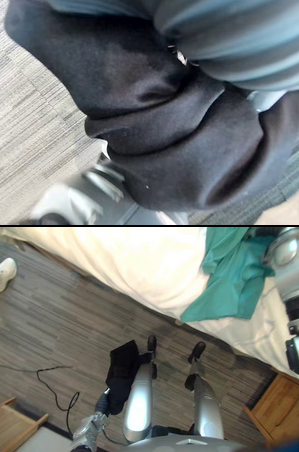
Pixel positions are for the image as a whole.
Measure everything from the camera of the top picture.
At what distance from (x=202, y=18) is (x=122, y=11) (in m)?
0.04

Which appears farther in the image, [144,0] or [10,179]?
[10,179]

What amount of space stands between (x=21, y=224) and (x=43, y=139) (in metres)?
0.61

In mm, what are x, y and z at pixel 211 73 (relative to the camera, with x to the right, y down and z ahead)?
(30, -19, 83)

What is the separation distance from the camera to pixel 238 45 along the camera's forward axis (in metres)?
0.06

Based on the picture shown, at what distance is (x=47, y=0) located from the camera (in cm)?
9.0

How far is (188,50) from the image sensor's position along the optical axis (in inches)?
2.95

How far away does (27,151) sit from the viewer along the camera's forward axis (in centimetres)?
66.4

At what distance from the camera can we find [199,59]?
0.277ft

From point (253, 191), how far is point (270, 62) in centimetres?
8.3

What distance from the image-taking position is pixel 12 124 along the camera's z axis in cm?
64.6

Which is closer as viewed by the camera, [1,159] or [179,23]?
[179,23]

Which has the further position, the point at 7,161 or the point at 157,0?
the point at 7,161

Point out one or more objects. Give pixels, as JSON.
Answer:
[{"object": "black cloth", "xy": [144, 109]}]

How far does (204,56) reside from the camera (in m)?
0.07

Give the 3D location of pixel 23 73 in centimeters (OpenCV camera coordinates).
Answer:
(-49.0, -15.3, 63.8)

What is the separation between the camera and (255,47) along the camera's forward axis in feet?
0.21
